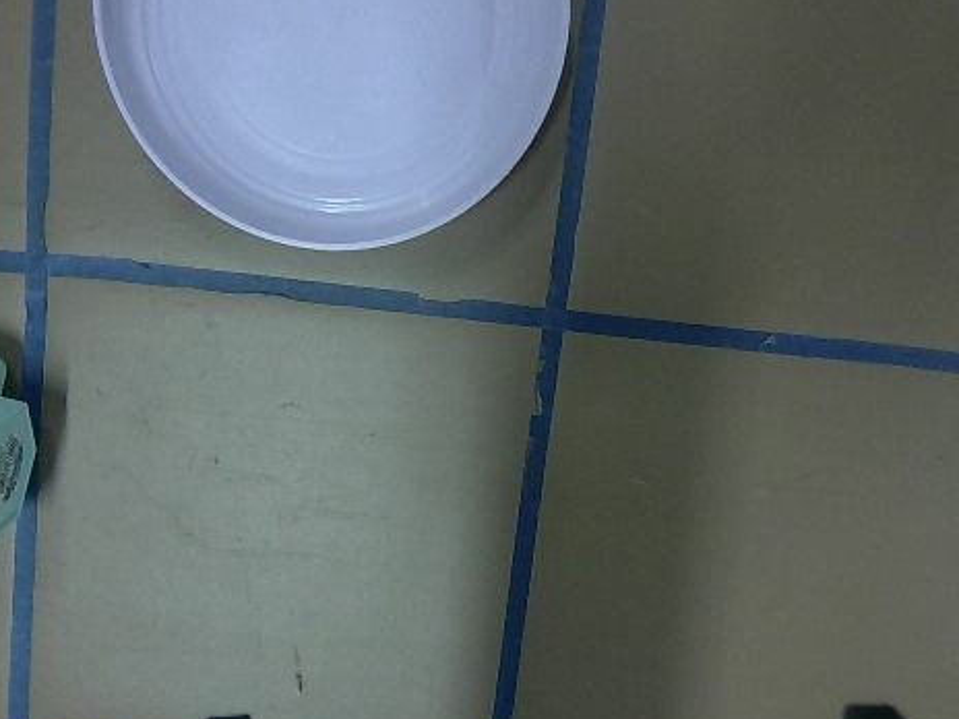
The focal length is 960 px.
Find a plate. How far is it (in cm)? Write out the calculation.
Position in the image: (331, 58)
Edges: (106, 69), (561, 69)
Apparent span = 561 - 106 = 455 px
Real span ≈ 19.4 cm
Distance = focal length × real span / apparent span = 960 × 19.4 / 455 = 40.9 cm
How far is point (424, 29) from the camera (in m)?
0.42
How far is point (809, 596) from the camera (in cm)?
47.5
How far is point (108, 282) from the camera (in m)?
0.45
